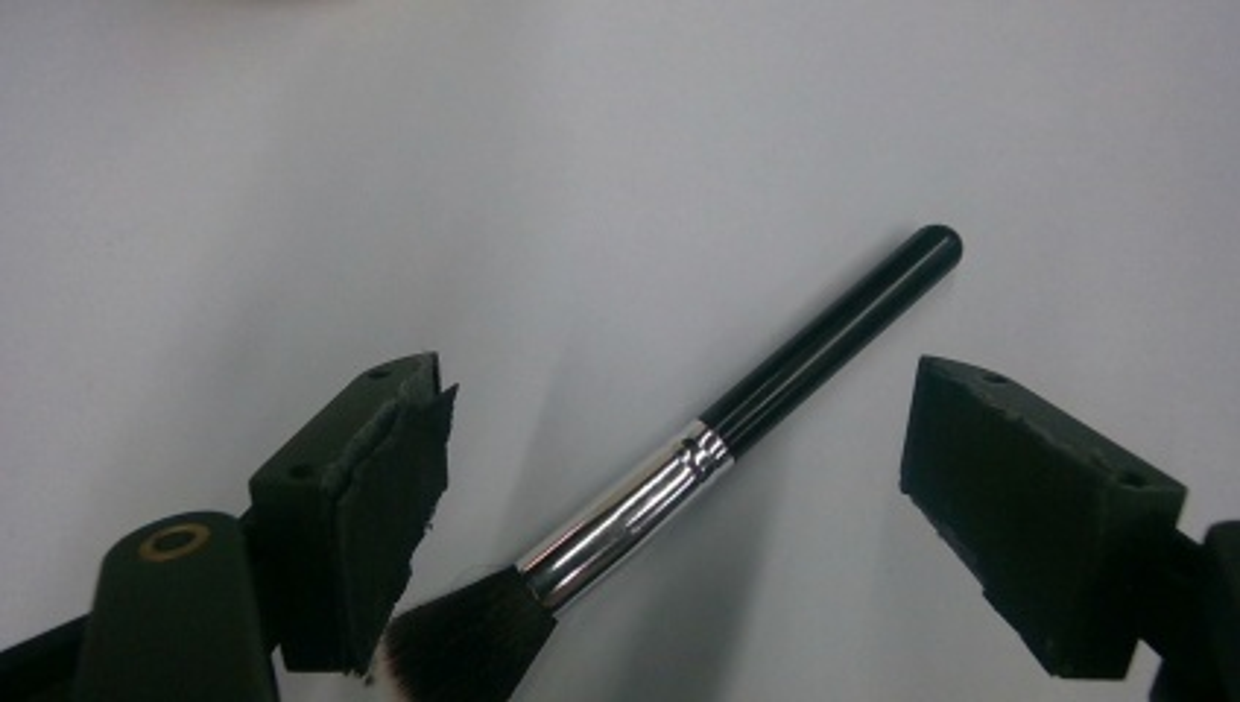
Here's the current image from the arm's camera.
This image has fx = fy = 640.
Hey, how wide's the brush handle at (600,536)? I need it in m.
About 0.01 m.
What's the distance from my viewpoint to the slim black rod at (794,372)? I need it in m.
Approximately 0.13 m.
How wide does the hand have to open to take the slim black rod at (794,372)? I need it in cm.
My estimate is 1 cm.
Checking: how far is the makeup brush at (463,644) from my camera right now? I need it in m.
Depth: 0.11 m.
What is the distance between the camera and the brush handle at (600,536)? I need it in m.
About 0.12 m from the camera.
